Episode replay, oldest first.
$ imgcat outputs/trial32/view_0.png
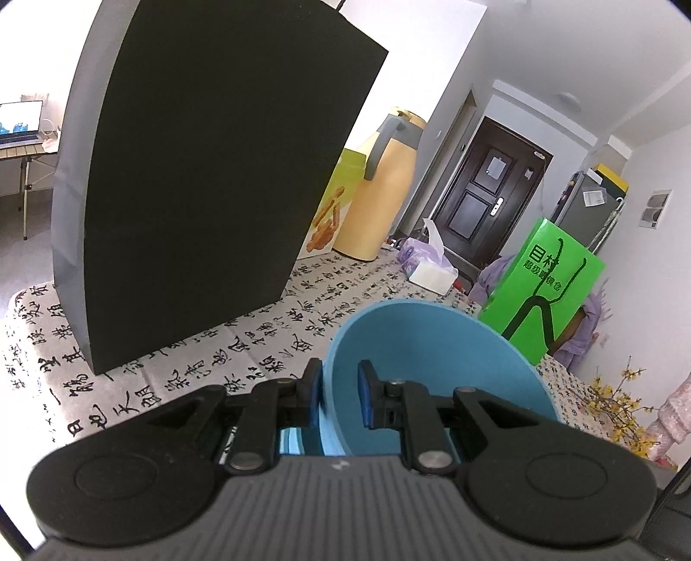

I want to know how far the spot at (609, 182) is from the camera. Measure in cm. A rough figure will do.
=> 235 centimeters.
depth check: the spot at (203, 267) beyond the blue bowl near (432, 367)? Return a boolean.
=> True
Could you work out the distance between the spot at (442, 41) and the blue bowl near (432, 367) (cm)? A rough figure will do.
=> 329 centimeters.
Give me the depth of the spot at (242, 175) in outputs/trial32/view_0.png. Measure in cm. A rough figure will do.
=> 25 centimeters.
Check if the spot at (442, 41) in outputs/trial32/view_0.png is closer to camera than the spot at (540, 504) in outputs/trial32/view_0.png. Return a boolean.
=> False
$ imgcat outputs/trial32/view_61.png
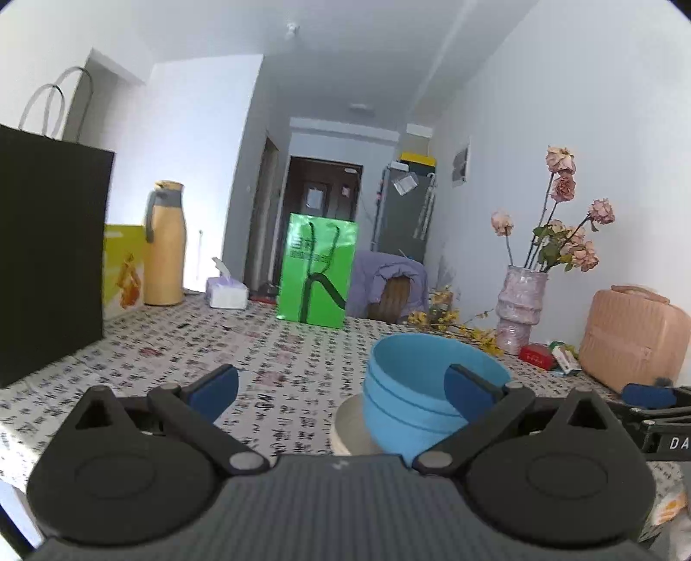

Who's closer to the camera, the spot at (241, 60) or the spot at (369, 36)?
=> The spot at (369, 36).
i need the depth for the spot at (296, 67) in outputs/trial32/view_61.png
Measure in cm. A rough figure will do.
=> 299 centimeters.
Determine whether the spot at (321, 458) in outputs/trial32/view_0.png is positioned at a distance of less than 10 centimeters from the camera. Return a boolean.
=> True
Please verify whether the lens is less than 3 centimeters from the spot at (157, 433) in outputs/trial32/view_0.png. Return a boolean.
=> False
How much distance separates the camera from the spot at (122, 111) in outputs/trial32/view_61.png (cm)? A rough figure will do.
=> 279 centimeters.
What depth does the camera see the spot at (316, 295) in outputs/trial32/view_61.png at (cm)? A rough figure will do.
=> 86 centimeters.
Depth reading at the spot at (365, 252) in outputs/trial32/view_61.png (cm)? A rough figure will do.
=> 159 centimeters.
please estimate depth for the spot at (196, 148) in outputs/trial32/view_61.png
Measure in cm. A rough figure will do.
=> 290 centimeters.
